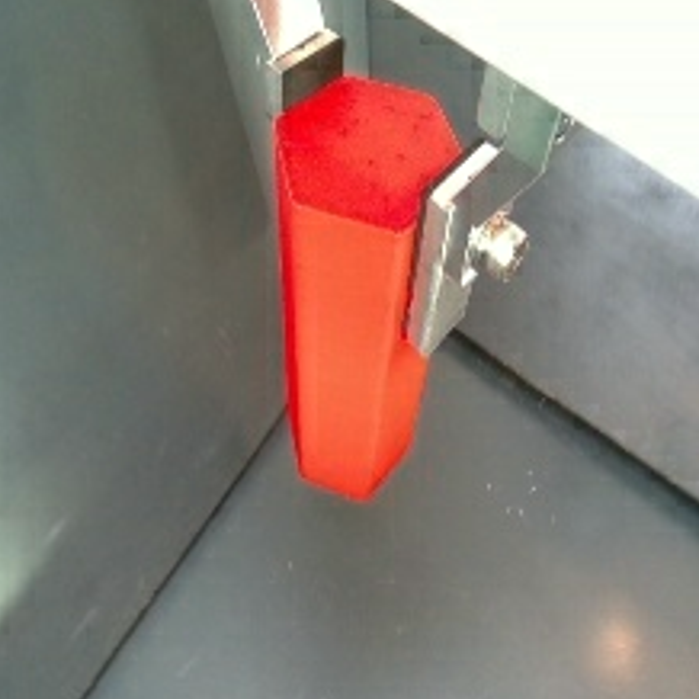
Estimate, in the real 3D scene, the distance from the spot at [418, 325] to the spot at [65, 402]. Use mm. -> It's about 165 mm.
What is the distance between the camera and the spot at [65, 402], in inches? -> Around 8.3 in.
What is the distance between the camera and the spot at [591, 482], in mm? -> It's 283 mm away.
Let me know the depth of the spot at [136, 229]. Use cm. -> It's 23.1 cm away.
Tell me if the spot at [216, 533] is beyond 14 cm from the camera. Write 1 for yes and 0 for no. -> 1
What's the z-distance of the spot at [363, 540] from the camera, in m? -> About 0.262 m from the camera.
